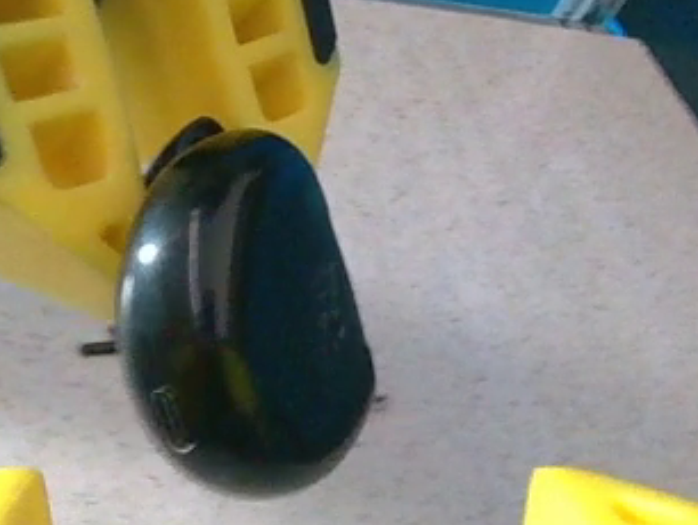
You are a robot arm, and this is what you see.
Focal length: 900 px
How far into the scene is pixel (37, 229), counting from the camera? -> About 0.118 metres
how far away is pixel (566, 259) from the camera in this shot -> About 0.620 metres
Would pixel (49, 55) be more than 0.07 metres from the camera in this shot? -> Yep
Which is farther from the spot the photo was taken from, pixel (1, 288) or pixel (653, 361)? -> Pixel (653, 361)
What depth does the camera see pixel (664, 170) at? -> About 0.733 metres
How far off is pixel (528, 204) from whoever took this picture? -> About 0.641 metres
